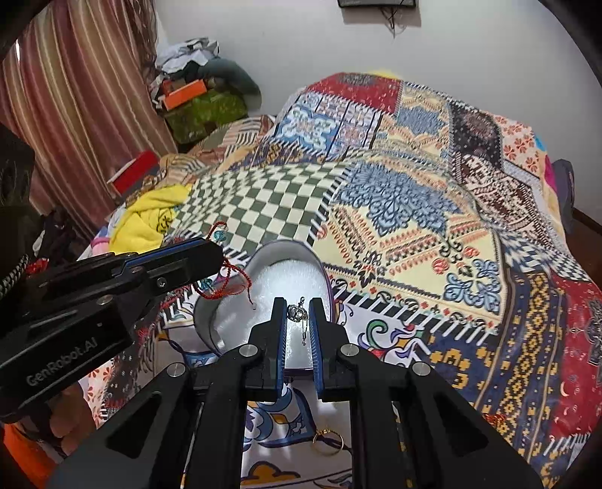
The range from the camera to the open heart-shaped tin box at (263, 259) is 18 cm.
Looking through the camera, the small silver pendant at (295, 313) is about 13 cm away.
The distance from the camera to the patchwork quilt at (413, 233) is 17 cm.
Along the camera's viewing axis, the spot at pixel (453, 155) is 37 cm out.
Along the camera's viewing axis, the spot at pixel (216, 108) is 128 cm out.
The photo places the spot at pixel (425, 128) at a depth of 41 cm.
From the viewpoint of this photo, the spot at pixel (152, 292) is 8 cm away.
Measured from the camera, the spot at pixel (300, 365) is 12 cm away.
